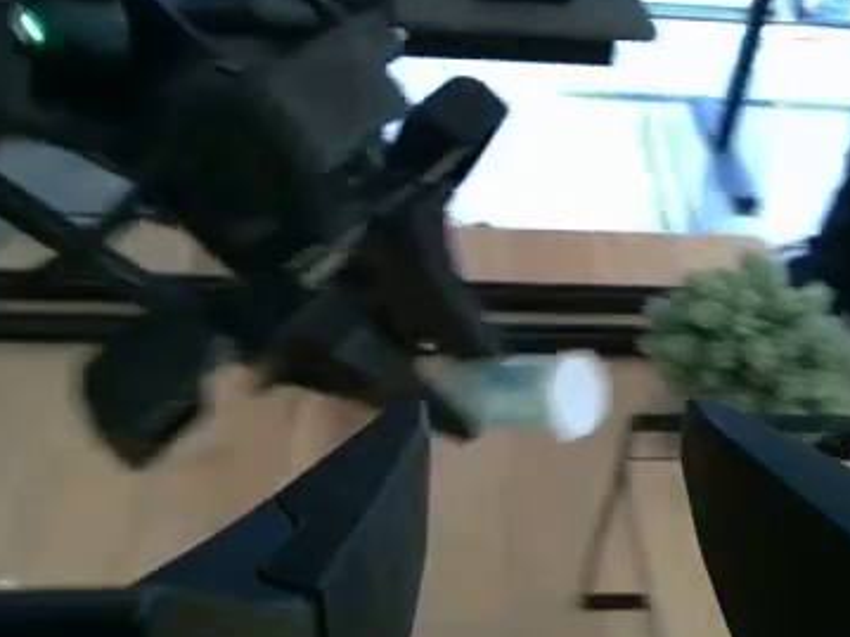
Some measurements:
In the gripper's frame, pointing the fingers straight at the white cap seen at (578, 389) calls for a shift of 1.5 centimetres right and 5.5 centimetres down.
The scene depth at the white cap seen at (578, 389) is 23.8 centimetres.
